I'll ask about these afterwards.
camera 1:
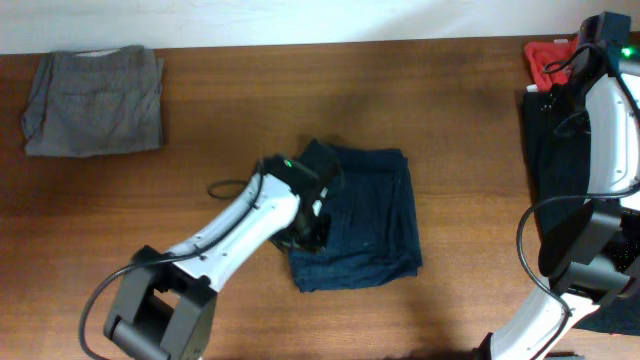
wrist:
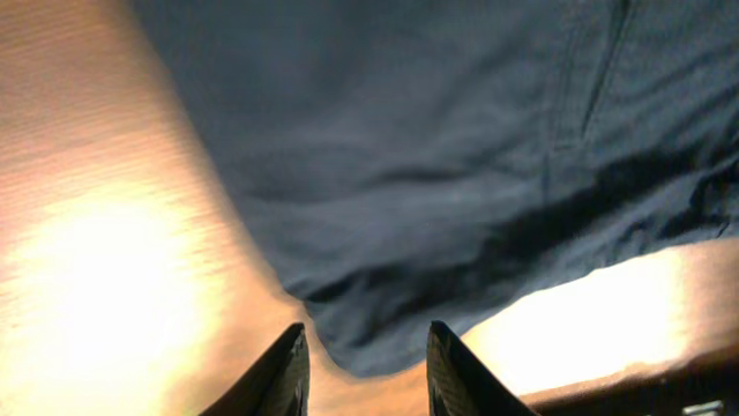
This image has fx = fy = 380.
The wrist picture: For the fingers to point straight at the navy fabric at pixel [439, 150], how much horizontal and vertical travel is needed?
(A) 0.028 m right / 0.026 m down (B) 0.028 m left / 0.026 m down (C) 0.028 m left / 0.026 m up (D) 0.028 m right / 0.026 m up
D
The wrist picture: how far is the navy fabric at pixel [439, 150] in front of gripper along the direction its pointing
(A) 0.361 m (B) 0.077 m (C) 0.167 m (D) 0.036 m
B
